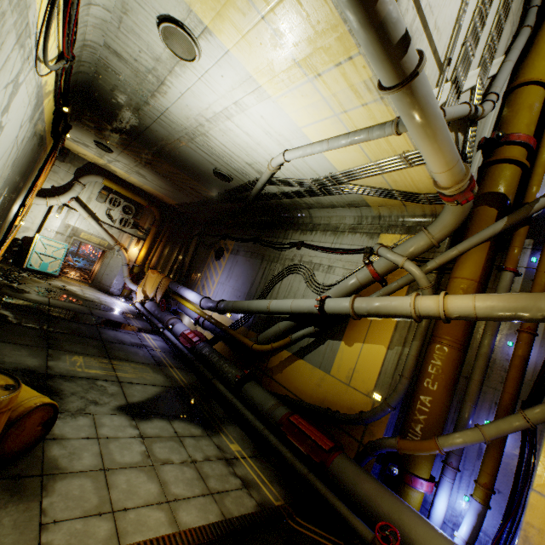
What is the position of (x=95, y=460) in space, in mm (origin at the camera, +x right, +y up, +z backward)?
(-2682, -2850, -4137)

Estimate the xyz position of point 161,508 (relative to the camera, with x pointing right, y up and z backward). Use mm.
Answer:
(-1537, -3269, -3770)

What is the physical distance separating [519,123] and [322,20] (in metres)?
5.81

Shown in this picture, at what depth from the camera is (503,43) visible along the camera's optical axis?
6957mm

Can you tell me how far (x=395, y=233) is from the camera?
8000mm

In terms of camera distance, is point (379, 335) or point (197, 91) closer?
point (197, 91)

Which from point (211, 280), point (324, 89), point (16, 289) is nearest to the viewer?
point (324, 89)

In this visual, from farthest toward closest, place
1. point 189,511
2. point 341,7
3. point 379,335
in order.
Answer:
point 379,335 > point 189,511 > point 341,7

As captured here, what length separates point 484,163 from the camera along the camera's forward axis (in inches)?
264

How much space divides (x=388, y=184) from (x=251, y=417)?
23.0 feet

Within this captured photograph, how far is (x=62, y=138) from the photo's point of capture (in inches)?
492

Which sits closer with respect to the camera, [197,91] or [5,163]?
[5,163]

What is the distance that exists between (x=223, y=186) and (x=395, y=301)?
28.4 feet

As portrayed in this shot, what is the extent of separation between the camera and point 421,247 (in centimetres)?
666

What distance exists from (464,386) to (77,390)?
8315 mm

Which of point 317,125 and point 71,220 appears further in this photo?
point 71,220

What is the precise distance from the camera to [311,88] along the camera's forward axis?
507 centimetres

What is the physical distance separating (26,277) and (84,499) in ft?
46.3

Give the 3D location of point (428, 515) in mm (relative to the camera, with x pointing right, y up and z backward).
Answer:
(3062, -4764, -5340)

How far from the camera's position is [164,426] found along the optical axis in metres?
5.72

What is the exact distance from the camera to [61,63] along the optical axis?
16.5ft

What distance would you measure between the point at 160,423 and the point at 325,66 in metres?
7.47

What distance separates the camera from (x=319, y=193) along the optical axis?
8719 millimetres
